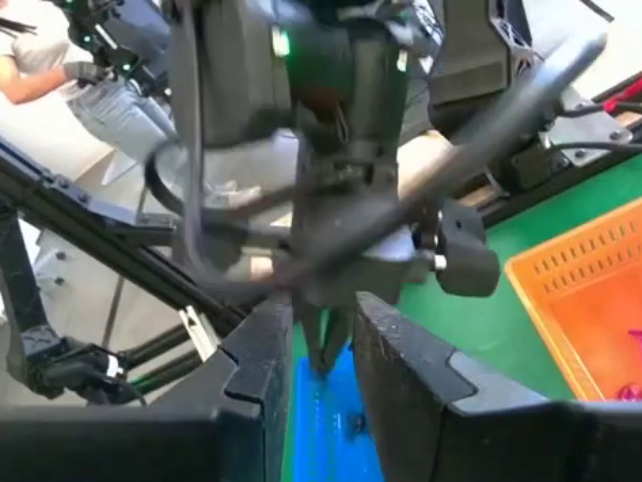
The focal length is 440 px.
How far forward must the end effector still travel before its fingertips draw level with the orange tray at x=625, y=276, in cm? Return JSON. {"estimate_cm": 21.2}
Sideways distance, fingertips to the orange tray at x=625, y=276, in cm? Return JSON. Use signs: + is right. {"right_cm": 24.8}
